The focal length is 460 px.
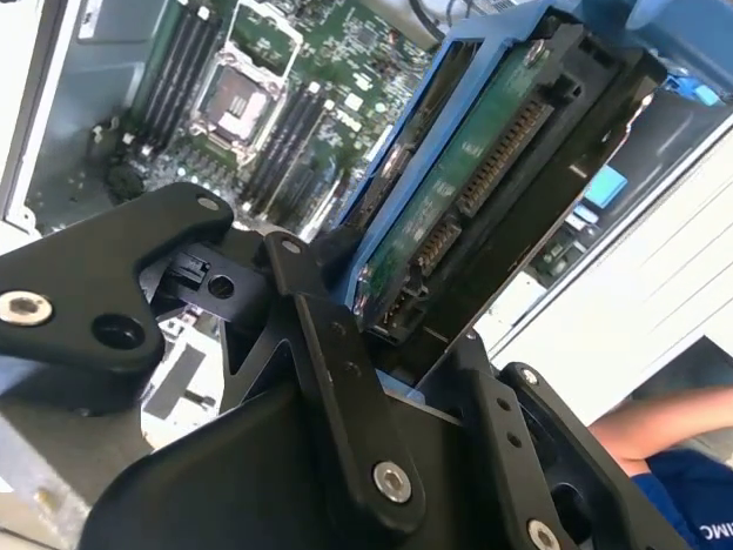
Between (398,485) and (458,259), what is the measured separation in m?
0.053

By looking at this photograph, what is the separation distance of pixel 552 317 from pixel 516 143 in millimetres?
532

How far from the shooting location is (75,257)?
0.235 ft

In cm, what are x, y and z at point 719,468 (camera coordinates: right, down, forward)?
(74.8, 40.9, 96.9)

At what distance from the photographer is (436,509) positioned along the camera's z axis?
0.069 m

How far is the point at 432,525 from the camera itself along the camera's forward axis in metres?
0.066

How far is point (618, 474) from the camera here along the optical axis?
92 mm

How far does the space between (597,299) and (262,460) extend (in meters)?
0.579

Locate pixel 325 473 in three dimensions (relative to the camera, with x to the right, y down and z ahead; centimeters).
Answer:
(-0.6, 2.7, 6.3)

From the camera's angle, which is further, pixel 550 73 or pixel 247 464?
pixel 550 73

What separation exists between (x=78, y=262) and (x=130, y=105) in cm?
47.3

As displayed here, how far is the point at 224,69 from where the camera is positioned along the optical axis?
0.445m

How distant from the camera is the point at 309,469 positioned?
66mm

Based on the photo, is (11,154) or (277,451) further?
(11,154)

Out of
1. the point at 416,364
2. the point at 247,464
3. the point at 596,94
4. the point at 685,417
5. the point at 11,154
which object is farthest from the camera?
the point at 685,417

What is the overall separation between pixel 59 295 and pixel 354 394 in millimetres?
45

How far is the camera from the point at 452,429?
8.8 centimetres

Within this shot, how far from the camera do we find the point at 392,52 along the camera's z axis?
431 millimetres

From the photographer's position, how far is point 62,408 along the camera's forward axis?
0.202 ft

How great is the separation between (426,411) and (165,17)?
47.2cm

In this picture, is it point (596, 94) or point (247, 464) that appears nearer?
point (247, 464)

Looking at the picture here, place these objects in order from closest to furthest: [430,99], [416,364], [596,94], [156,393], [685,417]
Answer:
[596,94], [416,364], [430,99], [156,393], [685,417]

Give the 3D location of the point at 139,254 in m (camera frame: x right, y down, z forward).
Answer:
(-0.039, -0.004, 0.079)
